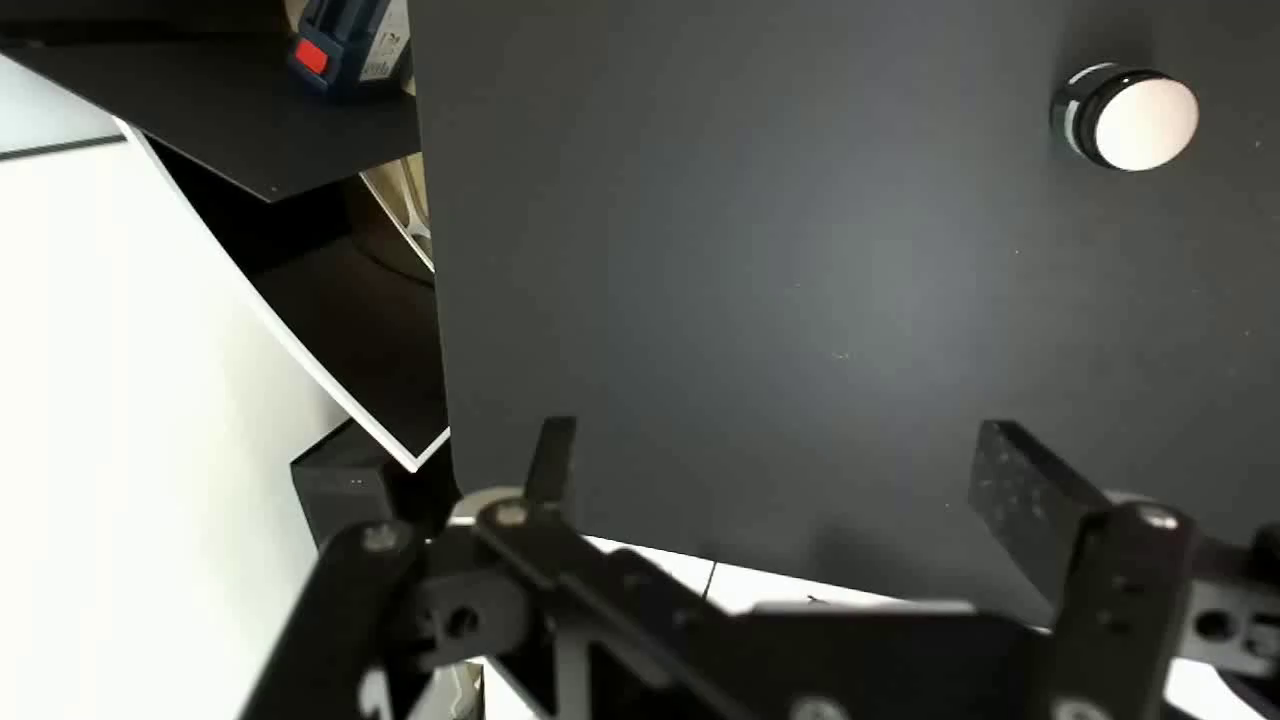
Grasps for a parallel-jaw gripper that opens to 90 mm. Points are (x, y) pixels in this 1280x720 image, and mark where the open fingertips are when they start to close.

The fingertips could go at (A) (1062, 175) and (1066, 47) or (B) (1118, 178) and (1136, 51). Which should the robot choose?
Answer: B

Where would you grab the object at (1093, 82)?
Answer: [[1086, 176], [1169, 56]]

